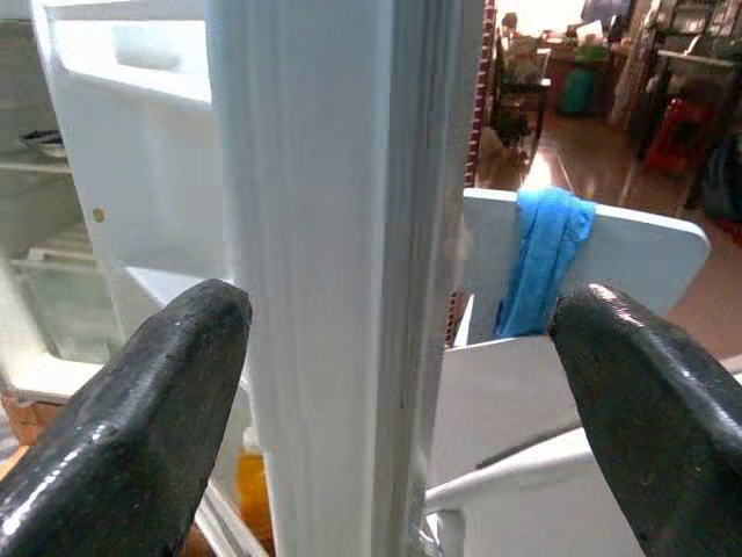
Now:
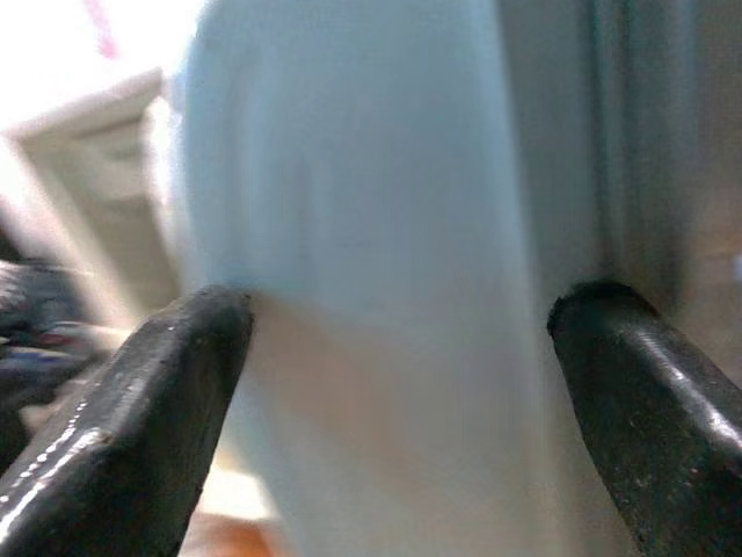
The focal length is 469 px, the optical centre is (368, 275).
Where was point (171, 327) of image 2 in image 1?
on the gripper
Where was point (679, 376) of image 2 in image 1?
on the gripper
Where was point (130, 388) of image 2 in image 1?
on the gripper
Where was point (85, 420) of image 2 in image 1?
on the gripper
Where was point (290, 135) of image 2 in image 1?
out of view
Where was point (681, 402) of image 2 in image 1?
on the gripper
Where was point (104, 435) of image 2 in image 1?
on the gripper
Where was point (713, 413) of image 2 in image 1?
on the gripper
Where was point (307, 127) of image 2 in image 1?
out of view
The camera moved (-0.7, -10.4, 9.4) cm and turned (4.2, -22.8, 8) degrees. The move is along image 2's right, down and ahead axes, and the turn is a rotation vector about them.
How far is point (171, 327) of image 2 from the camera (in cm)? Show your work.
Same point in image 1: it moves with the camera, so can't triangulate
Depth ≈ 7.3 cm
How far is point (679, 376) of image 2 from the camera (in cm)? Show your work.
Same point in image 1: it moves with the camera, so can't triangulate
Depth ≈ 6.4 cm
